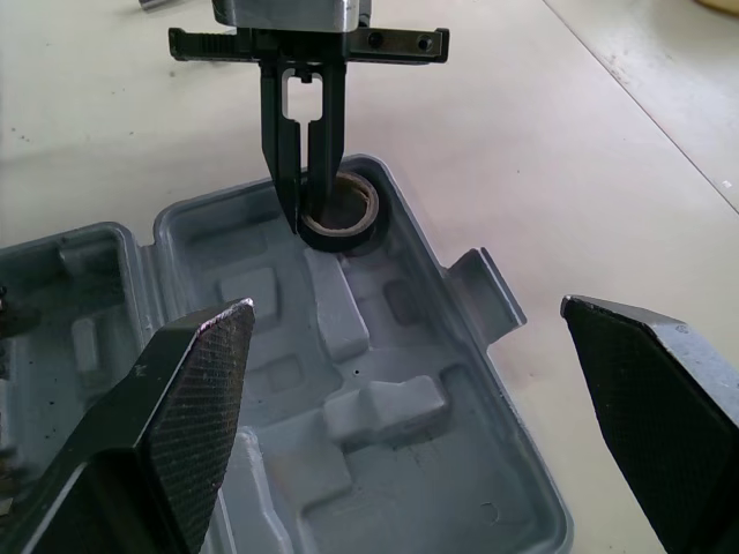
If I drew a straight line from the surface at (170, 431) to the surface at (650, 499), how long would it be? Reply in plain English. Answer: I'd say 7.4 centimetres.
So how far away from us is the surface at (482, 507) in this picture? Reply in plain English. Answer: About 17.5 centimetres from the camera.
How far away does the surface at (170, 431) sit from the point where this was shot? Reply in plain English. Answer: Roughly 6.2 centimetres.
